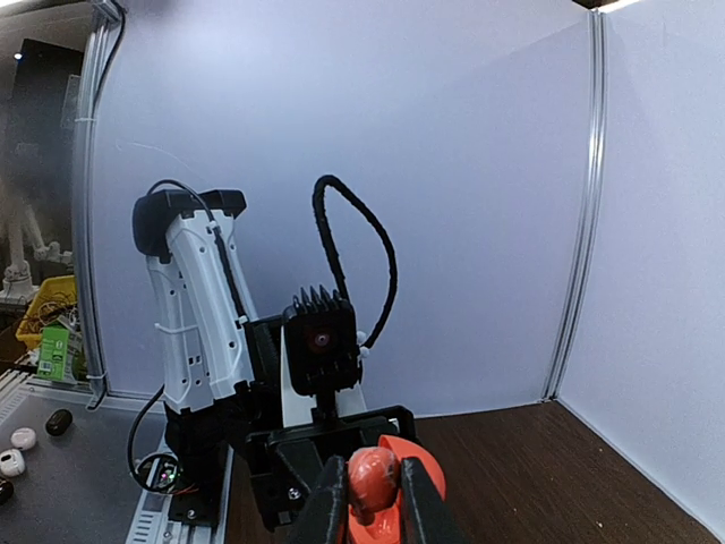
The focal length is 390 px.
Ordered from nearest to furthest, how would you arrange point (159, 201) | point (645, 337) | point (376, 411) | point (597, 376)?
point (376, 411)
point (159, 201)
point (645, 337)
point (597, 376)

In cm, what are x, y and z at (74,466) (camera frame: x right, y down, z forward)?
(-45.8, 30.6, 42.1)

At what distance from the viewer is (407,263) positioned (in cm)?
71.7

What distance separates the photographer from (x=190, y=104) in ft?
1.85

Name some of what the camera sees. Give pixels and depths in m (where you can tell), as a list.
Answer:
- case (434, 472)
- earbud (58, 422): 0.477 m

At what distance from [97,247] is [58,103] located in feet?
1.14

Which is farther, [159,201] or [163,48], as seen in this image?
[163,48]

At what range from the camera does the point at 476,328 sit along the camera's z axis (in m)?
0.79

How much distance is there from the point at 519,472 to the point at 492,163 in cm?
57.3

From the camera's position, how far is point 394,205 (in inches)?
26.98

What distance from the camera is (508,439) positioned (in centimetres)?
65.6

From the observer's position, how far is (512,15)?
0.64 metres

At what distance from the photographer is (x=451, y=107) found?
0.67m

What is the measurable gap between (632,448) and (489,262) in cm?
50.3

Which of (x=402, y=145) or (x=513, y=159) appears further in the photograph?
(x=513, y=159)

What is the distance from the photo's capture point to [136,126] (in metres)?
0.55

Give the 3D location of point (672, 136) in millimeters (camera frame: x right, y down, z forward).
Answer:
(582, -255, 544)

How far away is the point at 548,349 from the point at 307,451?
828 millimetres
